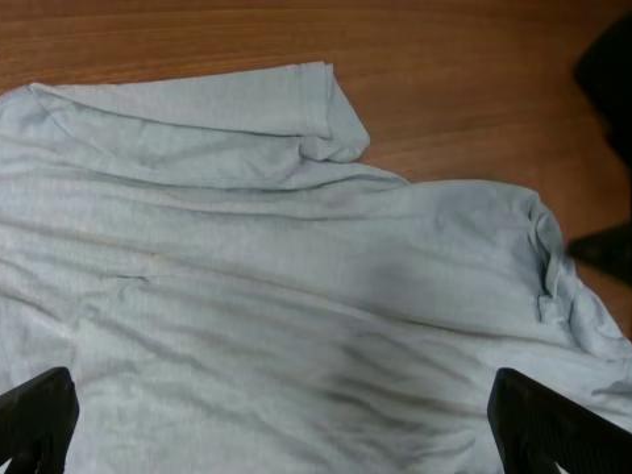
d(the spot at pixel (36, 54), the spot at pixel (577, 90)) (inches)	22.2
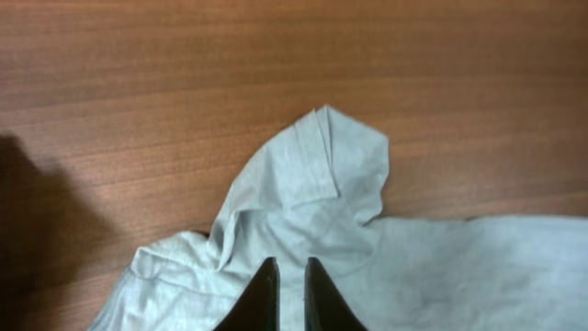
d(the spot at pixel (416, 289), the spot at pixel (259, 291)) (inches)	8.9
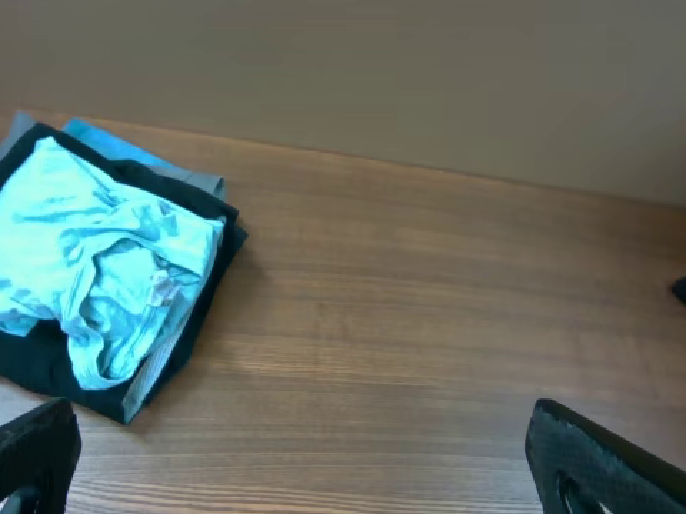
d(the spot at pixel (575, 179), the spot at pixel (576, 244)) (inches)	5.1
